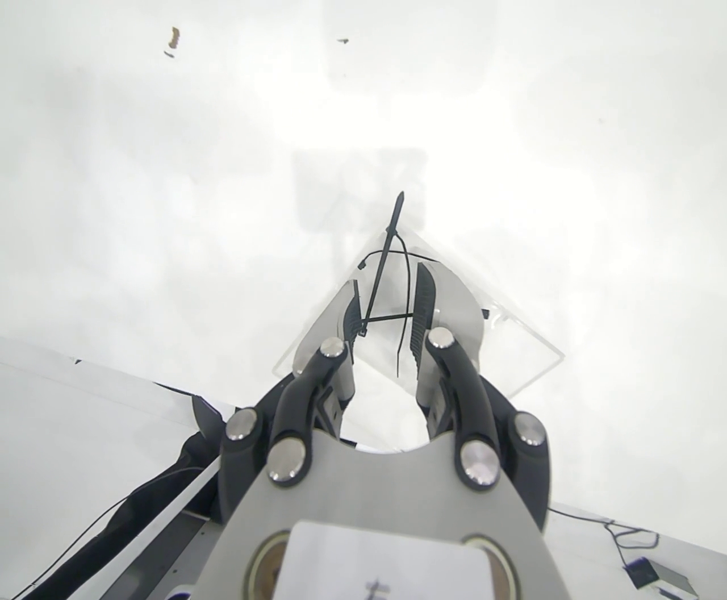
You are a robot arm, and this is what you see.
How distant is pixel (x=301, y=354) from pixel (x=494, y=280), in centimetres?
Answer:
10.7 centimetres
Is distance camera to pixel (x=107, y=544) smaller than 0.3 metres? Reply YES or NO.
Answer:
NO
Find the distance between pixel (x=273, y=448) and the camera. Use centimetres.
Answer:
5.9 centimetres
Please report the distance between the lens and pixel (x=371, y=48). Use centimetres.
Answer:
10.9 centimetres
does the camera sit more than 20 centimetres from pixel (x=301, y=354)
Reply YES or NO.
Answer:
NO
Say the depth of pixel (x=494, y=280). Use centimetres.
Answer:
14.0 centimetres
